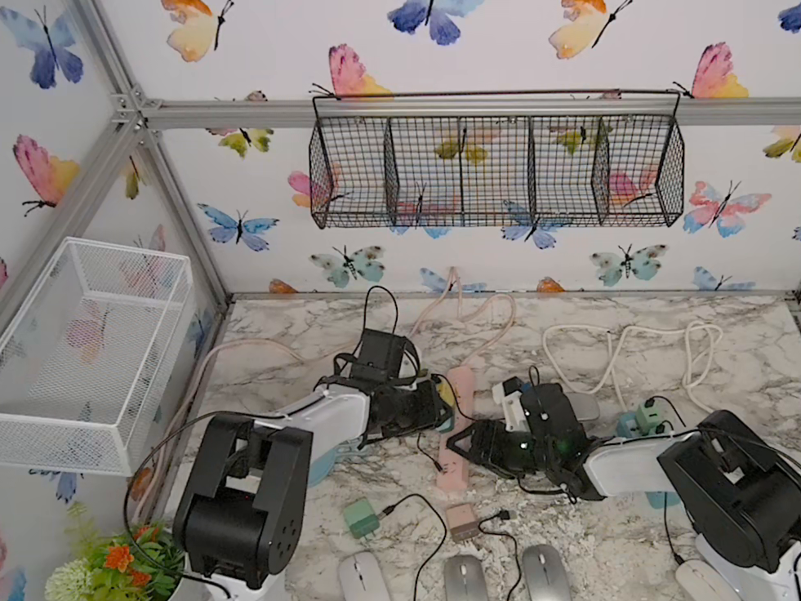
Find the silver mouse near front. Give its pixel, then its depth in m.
(466, 586), 0.849 m
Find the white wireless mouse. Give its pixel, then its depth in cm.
(366, 590), 84.6 cm
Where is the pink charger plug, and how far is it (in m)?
(463, 520), 0.912 m
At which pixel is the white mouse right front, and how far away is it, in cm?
(711, 598), 84.4 cm
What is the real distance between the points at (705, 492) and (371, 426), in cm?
39.4
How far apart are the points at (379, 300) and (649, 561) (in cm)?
70.2
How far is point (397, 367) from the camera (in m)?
0.841
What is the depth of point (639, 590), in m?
0.874
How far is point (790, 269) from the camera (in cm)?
121.3
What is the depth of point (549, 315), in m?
1.205
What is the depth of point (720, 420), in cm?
61.2
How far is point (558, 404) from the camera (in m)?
0.806
